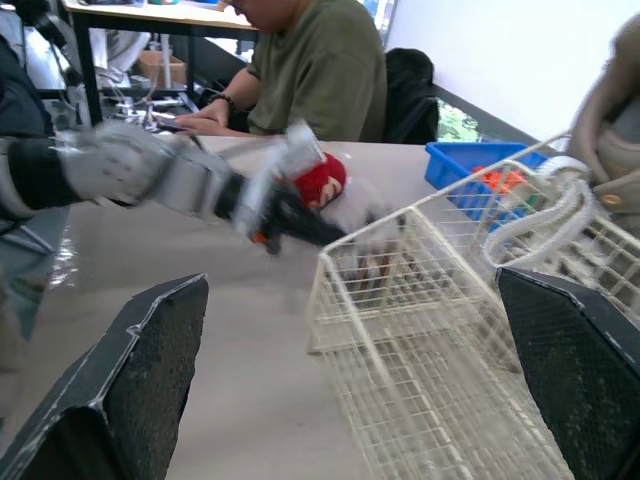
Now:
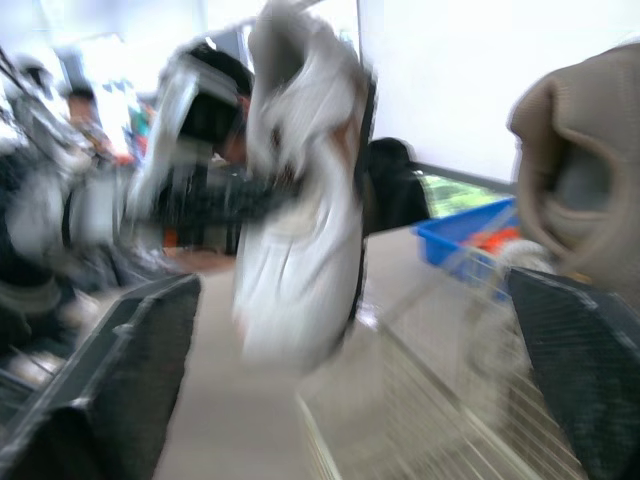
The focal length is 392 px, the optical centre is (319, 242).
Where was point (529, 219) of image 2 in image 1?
[584, 142]
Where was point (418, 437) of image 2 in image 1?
[405, 320]
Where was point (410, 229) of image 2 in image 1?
[419, 148]
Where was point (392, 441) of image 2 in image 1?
[382, 319]
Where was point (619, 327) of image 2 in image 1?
on the gripper
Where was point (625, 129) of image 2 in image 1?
out of view
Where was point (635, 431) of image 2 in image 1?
on the gripper
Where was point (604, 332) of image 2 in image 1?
on the gripper
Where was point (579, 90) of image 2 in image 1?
out of view
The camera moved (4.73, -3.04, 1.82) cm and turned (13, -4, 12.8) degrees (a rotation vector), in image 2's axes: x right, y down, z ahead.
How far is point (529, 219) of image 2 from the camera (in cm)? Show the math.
Match in image 1: (584, 142)
Lens distortion: small
Corrected for the turn = (584, 142) rotated by (-13, 4, -12.8) degrees = (592, 171)
Parallax in x = 592 − 529 = 63 px
Pixels from centre = 592 − 319 = 273 px
Depth = (focal length × move right − pixels from centre × move ahead) ÷ parallax = (392 × 4.73 − 273 × 1.82) ÷ 63 = (1854.16 − 496.86) ÷ 63 = 1357.3 ÷ 63 = 21.5 cm
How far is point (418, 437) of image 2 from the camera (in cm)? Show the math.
Match in image 1: (405, 320)
Lens distortion: small
Corrected for the turn = (405, 320) rotated by (-13, 4, -12.8) degrees = (468, 394)
Parallax in x = 468 − 418 = 50 px
Pixels from centre = 468 − 319 = 149 px
Depth = (focal length × move right − pixels from centre × move ahead) ÷ parallax = (392 × 4.73 − 149 × 1.82) ÷ 50 = (1854.16 − 271.18) ÷ 50 = 1582.98 ÷ 50 = 31.7 cm
